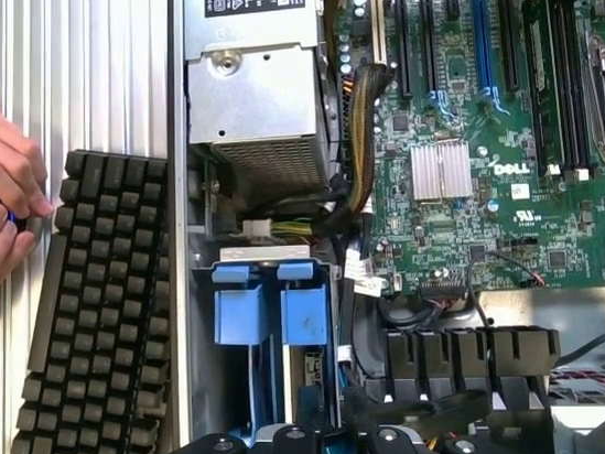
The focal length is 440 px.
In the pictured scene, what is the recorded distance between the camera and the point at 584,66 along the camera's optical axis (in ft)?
1.13

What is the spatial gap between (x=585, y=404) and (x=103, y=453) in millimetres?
342

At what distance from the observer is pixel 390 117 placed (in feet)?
1.17

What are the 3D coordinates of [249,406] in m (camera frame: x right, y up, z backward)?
(-0.032, -0.108, -0.259)

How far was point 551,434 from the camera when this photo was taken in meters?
0.24

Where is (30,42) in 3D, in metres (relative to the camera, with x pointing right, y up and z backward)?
(-0.271, 0.184, -0.426)

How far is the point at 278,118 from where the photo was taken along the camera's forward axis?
21.1cm

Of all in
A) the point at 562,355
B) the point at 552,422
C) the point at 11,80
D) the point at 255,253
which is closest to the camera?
the point at 255,253

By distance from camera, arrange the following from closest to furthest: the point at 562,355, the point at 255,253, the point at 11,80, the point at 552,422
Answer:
the point at 255,253 → the point at 552,422 → the point at 562,355 → the point at 11,80

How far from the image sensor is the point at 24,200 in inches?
14.49

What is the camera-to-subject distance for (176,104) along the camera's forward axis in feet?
0.70

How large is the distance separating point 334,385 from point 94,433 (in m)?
0.24

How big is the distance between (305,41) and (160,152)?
230 mm

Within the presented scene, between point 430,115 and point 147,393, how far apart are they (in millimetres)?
319

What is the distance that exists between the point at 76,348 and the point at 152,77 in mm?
253

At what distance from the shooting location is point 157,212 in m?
0.36

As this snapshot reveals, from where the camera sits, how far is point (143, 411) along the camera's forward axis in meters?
0.35

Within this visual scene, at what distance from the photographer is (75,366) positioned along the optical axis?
0.35 m

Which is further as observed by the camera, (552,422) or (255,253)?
(552,422)

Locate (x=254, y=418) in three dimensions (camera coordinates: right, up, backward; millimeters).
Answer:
(-26, -103, -231)

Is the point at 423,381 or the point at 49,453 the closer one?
the point at 423,381

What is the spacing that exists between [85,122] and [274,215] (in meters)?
0.24

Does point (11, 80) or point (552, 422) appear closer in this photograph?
point (552, 422)
